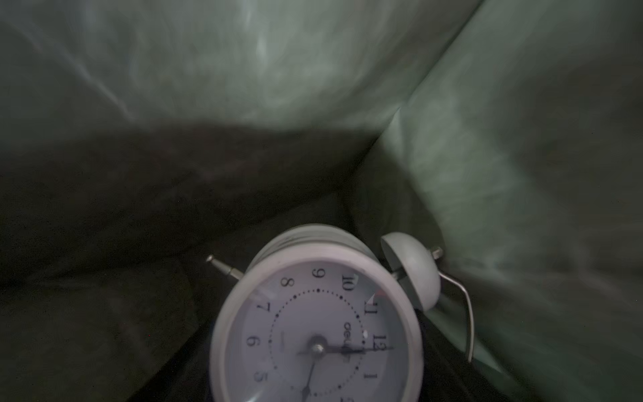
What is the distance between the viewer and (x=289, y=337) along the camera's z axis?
0.079 m

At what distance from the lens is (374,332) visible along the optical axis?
0.263 feet

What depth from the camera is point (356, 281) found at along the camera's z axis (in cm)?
7.9

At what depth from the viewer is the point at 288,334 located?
0.261ft

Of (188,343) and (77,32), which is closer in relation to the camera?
(77,32)

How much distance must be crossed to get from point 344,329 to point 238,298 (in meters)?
0.038

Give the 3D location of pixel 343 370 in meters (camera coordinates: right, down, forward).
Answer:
(0.009, 0.057, 0.080)

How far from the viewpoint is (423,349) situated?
80mm

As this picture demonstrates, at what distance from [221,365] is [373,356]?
0.051 metres

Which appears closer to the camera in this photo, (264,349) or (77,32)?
(77,32)

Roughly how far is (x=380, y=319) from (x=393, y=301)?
12 mm

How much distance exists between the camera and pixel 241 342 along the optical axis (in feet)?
0.250

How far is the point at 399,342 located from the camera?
77 mm

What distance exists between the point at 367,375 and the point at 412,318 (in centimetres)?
2.7

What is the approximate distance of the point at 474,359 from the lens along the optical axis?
0.508 feet

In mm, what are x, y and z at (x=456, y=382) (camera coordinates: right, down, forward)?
(38, 47, 62)

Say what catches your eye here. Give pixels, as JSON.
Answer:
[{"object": "white twin-bell alarm clock", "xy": [316, 330]}]

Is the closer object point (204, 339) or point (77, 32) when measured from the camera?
point (77, 32)
